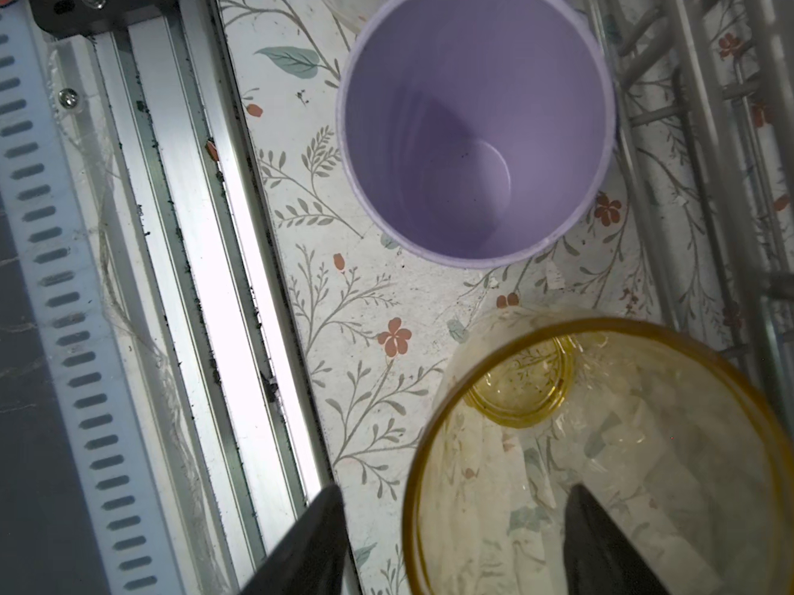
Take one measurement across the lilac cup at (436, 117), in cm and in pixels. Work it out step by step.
Actual size ~ 7.8 cm
Edges: (337, 117), (614, 117)
Size in pixels = 614 - 337 = 277 px
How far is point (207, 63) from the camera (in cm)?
21.5
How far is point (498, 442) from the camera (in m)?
0.221
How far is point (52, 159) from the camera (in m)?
0.217
